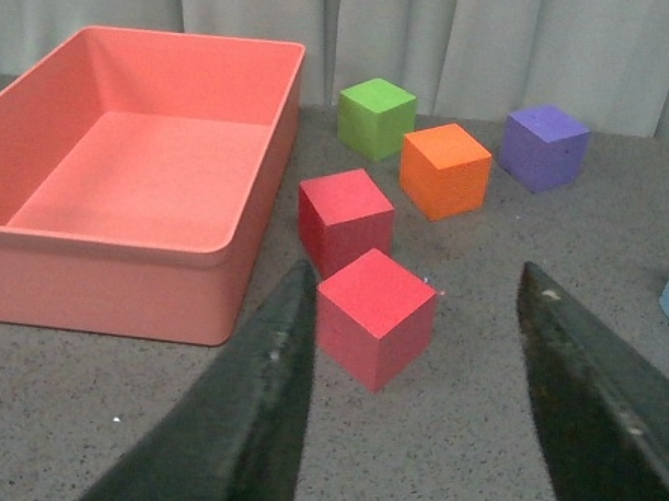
Would you mind estimating how wide the block @ x=375, y=306 is? Report lengths in cm. Round it. Reply in plain English. For the block @ x=375, y=306, the width is 8cm.
the depth at the block @ x=375, y=306? Report lengths in cm. Round it. Reply in plain English. Seen from the camera, the block @ x=375, y=306 lies at a depth of 39cm.
